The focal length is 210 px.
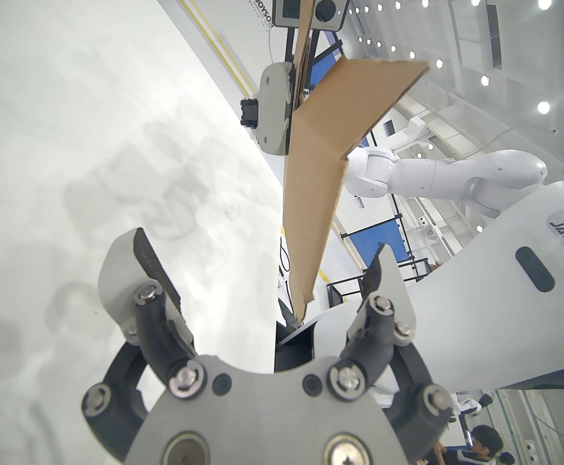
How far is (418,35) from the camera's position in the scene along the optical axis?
406.3cm

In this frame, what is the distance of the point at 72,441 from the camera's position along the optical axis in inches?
5.04

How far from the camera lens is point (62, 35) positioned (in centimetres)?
21.6

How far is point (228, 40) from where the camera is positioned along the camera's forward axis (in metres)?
2.310

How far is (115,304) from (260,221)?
1.436ft

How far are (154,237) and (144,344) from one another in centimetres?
21.0

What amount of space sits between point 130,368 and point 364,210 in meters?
4.017

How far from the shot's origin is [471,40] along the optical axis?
10.220 feet

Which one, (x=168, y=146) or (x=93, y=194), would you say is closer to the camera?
(x=93, y=194)

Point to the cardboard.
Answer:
[317,175]

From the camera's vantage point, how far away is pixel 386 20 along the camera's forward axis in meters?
4.520

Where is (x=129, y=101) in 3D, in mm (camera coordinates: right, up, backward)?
(-196, 189, -281)

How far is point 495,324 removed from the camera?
0.281 metres

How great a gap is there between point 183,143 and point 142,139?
0.083m

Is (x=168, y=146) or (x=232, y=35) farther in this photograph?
(x=232, y=35)

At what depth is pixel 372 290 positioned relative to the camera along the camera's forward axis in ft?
0.323

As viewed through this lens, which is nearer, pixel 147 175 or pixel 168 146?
pixel 147 175

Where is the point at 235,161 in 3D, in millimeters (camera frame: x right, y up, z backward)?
(-80, 178, -499)
